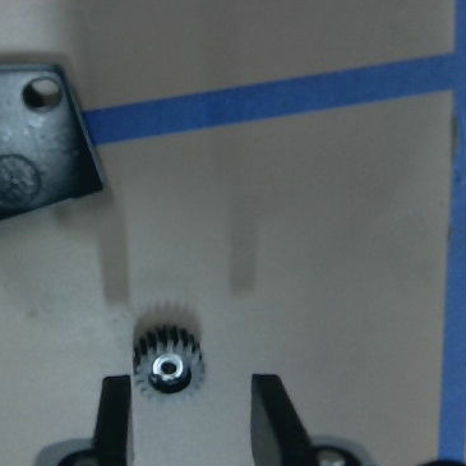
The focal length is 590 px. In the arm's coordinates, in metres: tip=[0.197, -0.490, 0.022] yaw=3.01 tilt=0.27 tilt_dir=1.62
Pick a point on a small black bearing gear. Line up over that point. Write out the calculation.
Small black bearing gear: pixel (167, 367)
Spot straight below the gripper: (181, 354)
Error right in the picture ≈ -0.003 m
Error up in the picture ≈ -0.005 m
Picture right, in the arm's axes = (cos(yaw), sin(yaw)) = (cos(3.01), sin(3.01)) = (-0.991, 0.131)
Picture up, in the arm's axes = (-sin(yaw), cos(yaw)) = (-0.131, -0.991)
Move = error right × picture right + error up × picture up = -0.003 × (-0.991, 0.131) + (-0.005) × (-0.131, -0.991) = (0.004, 0.005) m
Target = tip + move = (0.197, -0.490) + (0.004, 0.005) = (0.201, -0.485) m
Distance to move = √(0.004² + 0.005²) = 0.006 m
Lined up to begin with (within 0.02 m)? 0.006 < 0.02, so yes
